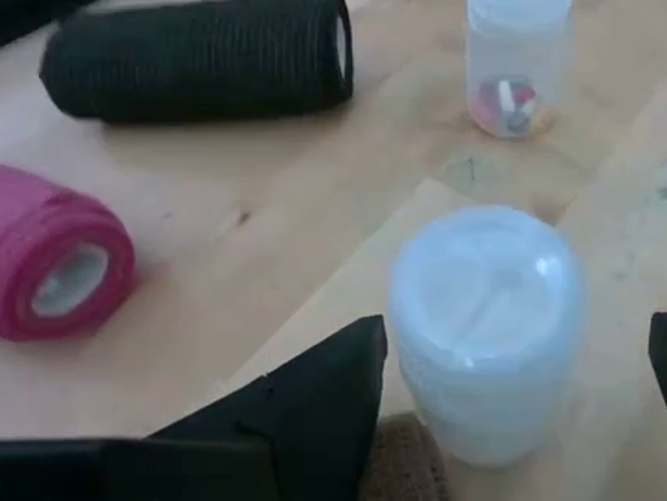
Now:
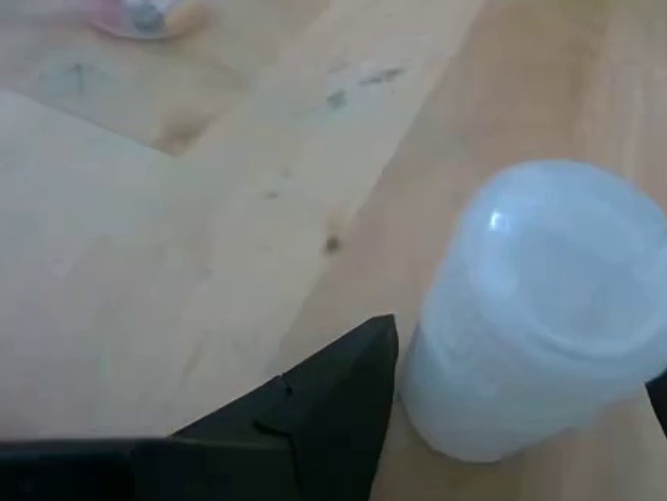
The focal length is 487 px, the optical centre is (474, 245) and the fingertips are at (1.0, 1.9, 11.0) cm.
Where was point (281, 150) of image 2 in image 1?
[623, 236]
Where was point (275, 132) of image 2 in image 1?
[617, 220]
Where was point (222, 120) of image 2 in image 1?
[575, 206]
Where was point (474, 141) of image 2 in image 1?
out of view
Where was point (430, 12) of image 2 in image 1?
out of view
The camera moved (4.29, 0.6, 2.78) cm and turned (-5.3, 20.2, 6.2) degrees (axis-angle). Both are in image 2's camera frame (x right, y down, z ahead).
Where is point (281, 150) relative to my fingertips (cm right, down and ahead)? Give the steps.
Same point in image 1: (623, 236)
Lens distortion: small
Corrected for the turn = (623, 236) rotated by (5.3, -20.2, -6.2) degrees = (443, 185)
Parallax in x = 443 − 281 = 162 px
Pixels from centre = 443 − 474 = -31 px
Depth = (focal length × move right − pixels from centre × move ahead) ÷ parallax = (487 × 4.29 − (-31) × 2.78) ÷ 162 = (2089.23 − (-86.18)) ÷ 162 = 2175.41 ÷ 162 = 13.4 cm
Right of the camera = (x − centre x) × depth ÷ focal length = (281 − 474) × 13.4 ÷ 487 = -5.3 cm
Down from the camera = (y − centre y) × depth ÷ focal length = (150 − 245) × 13.4 ÷ 487 = -2.6 cm
From the fingertips = (right, down, depth) − fingertips = (-5.3, -2.6, 13.4) − (1.0, 1.9, 11.0) = (-6.3, -4.5, 2.4) cm
Between the fingers? no
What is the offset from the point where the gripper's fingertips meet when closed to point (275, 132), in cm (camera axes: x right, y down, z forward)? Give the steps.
Same point in image 1: (617, 220)
Lens distortion: small
Corrected for the turn = (617, 220) rotated by (5.3, -20.2, -6.2) degrees = (436, 170)
Parallax in x = 436 − 275 = 161 px
Pixels from centre = 436 − 474 = -38 px
Depth = (focal length × move right − pixels from centre × move ahead) ÷ parallax = (487 × 4.29 − (-38) × 2.78) ÷ 161 = (2089.23 − (-105.64)) ÷ 161 = 2194.87 ÷ 161 = 13.6 cm
Right of the camera = (x − centre x) × depth ÷ focal length = (275 − 474) × 13.6 ÷ 487 = -5.6 cm
Down from the camera = (y − centre y) × depth ÷ focal length = (132 − 245) × 13.6 ÷ 487 = -3.2 cm
From the fingertips = (right, down, depth) − fingertips = (-5.6, -3.2, 13.6) − (1.0, 1.9, 11.0) = (-6.6, -5.1, 2.6) cm
Between the fingers? no
